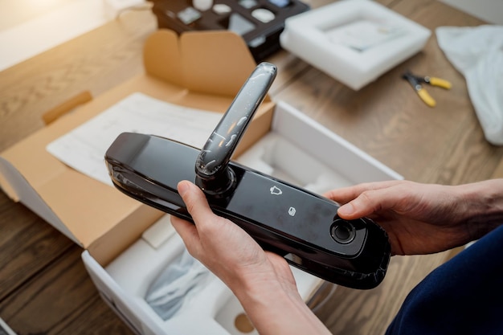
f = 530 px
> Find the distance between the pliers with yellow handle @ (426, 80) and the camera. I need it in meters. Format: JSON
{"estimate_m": 0.999}
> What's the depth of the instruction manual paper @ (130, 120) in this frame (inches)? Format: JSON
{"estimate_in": 32.8}
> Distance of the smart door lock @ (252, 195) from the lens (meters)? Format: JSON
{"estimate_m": 0.605}
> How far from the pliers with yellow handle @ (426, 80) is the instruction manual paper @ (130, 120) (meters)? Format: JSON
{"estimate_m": 0.557}
